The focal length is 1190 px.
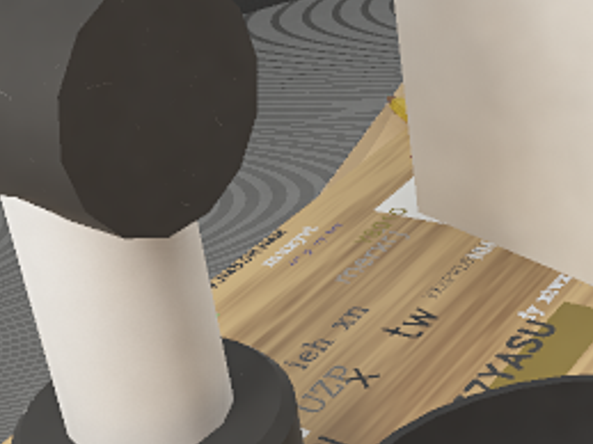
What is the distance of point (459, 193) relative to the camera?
20.30 inches

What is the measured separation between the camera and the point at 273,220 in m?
2.473

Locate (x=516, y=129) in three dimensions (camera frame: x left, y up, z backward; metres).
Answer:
(-0.084, 0.036, -0.471)

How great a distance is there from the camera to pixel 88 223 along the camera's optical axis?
0.305 m

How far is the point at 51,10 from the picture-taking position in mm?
288

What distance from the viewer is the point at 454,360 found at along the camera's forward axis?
0.441 metres

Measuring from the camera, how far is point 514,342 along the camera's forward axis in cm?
44.6

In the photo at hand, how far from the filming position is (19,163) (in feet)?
0.971

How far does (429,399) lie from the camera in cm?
42.2

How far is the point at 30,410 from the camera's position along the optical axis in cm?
38.5
